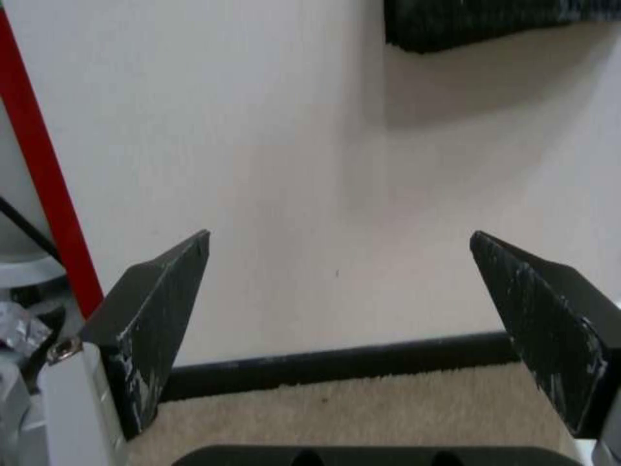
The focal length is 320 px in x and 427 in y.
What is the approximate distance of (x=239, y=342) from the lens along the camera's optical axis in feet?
1.672

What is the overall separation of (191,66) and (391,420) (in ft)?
1.502

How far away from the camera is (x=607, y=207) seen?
17.43 inches

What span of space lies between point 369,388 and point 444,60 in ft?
1.248

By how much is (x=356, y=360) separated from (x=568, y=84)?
16.20 inches

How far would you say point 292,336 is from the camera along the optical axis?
51.0 centimetres

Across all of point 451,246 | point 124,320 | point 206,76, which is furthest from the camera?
point 451,246

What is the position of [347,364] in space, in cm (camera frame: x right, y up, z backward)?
(6.4, -16.2, -52.6)

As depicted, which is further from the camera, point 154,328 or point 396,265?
point 396,265

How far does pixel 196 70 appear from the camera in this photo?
1.195 ft

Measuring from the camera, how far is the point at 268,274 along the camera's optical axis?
466 mm

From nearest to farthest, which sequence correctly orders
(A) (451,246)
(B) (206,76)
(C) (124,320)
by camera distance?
(C) (124,320) < (B) (206,76) < (A) (451,246)

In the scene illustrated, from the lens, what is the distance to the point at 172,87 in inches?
14.57

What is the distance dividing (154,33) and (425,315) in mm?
472

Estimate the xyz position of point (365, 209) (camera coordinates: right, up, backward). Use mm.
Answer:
(78, 27, -435)

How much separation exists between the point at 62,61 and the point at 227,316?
32.1 centimetres

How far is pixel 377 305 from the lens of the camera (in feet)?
1.613

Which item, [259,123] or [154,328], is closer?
[154,328]

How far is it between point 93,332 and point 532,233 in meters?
0.538

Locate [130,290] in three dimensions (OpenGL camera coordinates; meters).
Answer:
(-0.051, -0.012, -0.089)

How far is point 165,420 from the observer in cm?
50.8

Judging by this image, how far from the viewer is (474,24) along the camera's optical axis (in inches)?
11.41
